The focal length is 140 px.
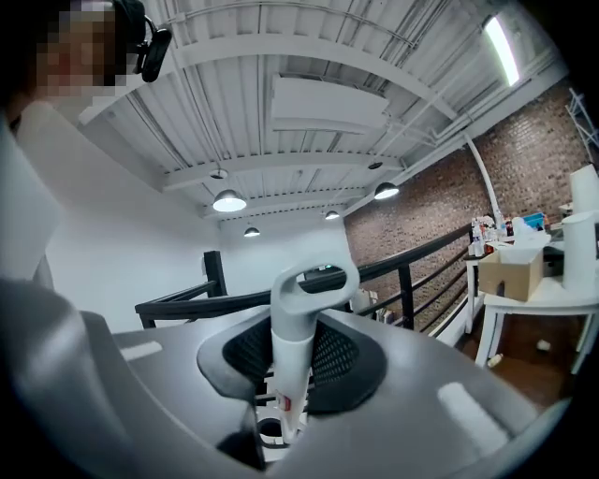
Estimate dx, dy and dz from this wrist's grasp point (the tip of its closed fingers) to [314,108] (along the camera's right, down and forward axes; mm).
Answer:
(232, -1553, 1214)

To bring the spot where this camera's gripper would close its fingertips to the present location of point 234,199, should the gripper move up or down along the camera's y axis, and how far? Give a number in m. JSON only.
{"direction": "up", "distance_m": 0.571}

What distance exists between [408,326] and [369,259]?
5.272 m

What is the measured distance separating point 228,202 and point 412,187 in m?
4.327

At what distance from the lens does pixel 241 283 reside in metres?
5.309

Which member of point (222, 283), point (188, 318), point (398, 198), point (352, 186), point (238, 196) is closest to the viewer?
point (188, 318)

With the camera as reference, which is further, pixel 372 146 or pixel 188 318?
pixel 372 146

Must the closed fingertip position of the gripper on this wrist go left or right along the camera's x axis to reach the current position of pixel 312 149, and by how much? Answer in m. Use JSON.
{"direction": "right", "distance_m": 0.331}

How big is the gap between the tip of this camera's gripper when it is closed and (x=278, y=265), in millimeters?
5784

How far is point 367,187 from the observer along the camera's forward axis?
485.7 centimetres

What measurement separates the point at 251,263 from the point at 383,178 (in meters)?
5.744

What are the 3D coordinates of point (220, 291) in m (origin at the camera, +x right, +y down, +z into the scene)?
(-0.872, 0.649, 1.464)

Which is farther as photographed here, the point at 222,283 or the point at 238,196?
the point at 238,196

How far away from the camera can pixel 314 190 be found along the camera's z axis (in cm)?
459.4

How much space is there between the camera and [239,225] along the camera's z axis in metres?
5.660

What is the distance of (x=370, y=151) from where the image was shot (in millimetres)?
2751

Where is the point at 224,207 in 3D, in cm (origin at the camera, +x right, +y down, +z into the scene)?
(-113.8, -45.1, 208.7)

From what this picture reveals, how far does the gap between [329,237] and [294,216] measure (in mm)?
1863

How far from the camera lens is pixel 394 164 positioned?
9.942 feet

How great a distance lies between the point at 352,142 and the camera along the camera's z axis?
8.041ft

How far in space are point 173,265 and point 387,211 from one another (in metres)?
5.907

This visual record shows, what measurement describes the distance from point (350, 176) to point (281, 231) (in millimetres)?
3453

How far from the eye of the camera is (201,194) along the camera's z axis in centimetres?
324.7

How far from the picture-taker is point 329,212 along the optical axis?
16.834ft

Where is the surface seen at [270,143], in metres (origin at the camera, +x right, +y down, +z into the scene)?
(-0.451, -1.614, 2.205)

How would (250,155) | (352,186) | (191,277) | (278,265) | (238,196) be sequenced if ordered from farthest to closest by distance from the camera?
(278,265)
(352,186)
(191,277)
(250,155)
(238,196)

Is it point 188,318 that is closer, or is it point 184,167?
point 188,318
